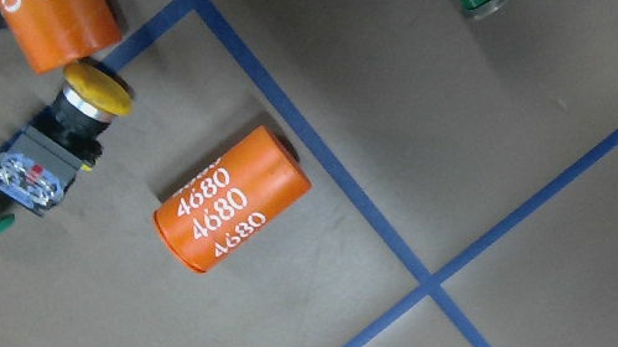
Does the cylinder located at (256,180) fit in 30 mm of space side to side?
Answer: no
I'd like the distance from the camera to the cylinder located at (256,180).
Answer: The range from the camera to the cylinder located at (256,180) is 304 mm.
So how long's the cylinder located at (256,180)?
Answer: The longest measurement of the cylinder located at (256,180) is around 82 mm.
